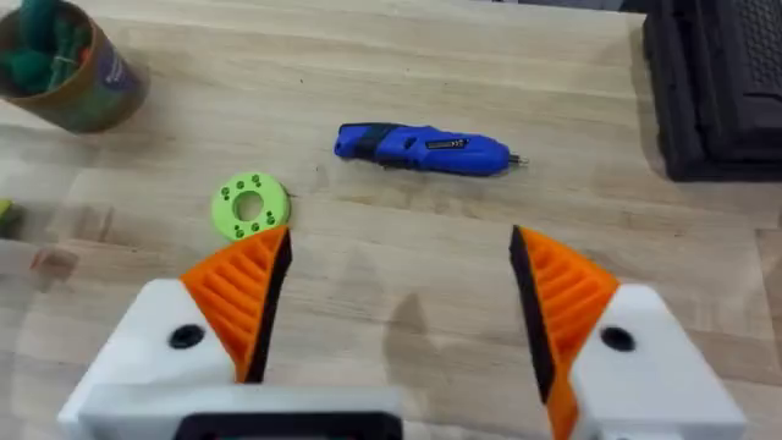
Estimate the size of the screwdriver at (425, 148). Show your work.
True span ≈ 22.2 cm
Edges: (336, 138), (519, 159)
Span in the image = √((519 − 336)² + (159 − 138)²) = 184 px
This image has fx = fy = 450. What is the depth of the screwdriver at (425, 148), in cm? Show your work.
Depth = focal length × true span / span in the image = 450 × 22.2 / 184 = 54.3 cm
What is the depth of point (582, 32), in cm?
59.1
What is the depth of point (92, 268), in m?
0.54
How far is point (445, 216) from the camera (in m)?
0.53
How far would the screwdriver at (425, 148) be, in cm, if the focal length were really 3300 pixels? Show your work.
Depth = focal length × true span / span in the image = 3300 × 22.2 / 184 = 398.2 cm
